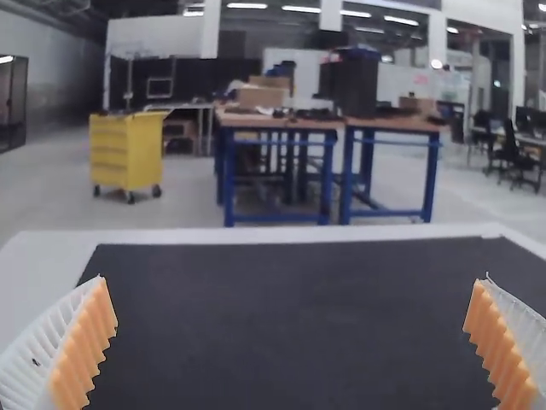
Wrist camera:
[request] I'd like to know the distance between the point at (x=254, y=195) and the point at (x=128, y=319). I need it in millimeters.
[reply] approx 3863 millimeters
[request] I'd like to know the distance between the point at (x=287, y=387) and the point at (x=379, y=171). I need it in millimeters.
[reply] approx 5801 millimeters
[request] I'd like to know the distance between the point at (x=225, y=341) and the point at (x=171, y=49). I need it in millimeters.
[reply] approx 7442 millimeters
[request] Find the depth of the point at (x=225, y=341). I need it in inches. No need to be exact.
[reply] It's 24 inches away.
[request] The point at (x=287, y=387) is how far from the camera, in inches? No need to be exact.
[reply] Maybe 20 inches.
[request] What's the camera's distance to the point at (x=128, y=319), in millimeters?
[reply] 637 millimeters from the camera.
